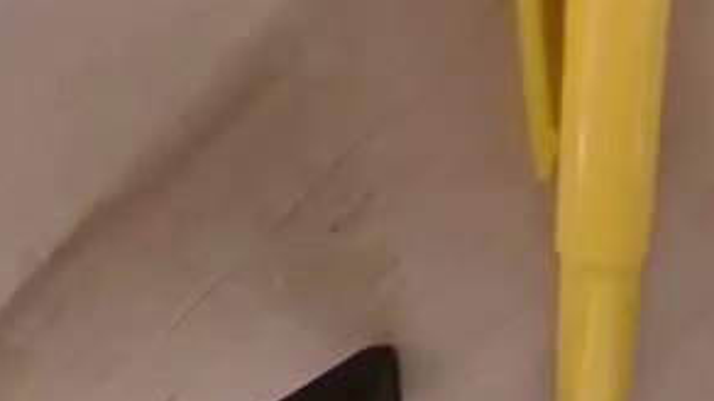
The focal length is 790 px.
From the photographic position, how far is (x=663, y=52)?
0.085m

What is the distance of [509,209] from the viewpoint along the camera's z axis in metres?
0.101

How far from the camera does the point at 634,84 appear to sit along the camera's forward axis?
8.4 cm

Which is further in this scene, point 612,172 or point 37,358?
point 37,358

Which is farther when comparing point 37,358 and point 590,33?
point 37,358

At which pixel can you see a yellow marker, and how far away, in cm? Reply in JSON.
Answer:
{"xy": [597, 218], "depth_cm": 9.0}

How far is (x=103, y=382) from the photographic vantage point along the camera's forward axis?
11.8 cm

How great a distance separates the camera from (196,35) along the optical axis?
99 mm

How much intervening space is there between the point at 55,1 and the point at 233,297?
0.134 feet

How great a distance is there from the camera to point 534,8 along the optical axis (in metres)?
0.091

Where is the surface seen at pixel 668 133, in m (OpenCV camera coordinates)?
(0.039, -0.009, 0.095)

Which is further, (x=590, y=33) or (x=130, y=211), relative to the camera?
(x=130, y=211)

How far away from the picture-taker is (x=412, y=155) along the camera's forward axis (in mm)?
100

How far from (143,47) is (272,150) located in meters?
0.018

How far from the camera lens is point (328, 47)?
0.097 metres

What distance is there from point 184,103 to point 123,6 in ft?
0.041

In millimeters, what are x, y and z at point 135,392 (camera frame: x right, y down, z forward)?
(-30, 27, 118)
